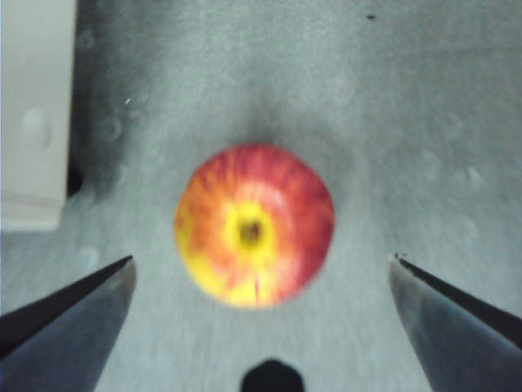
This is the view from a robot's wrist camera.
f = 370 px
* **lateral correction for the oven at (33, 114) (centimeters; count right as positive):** -11
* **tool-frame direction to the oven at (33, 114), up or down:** up
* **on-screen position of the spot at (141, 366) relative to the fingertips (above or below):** below
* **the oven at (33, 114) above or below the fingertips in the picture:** above
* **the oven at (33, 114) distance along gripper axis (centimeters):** 6
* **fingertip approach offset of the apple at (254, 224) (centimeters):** 3
